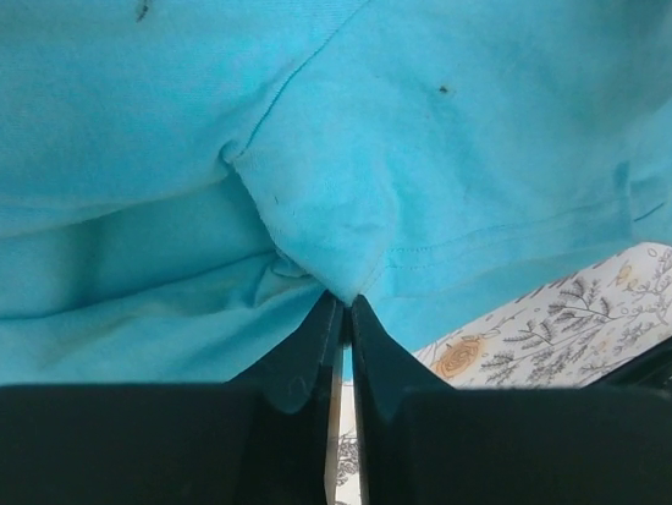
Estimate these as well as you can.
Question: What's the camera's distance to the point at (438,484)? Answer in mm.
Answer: 29

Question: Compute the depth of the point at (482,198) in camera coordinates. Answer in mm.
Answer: 175

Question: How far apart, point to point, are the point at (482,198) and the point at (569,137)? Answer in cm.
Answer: 4.4

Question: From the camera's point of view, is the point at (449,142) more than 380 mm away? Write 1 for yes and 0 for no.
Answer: 0

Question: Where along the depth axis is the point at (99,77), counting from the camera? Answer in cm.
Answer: 10.1

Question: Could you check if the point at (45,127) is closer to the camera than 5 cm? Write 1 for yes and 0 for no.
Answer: 0

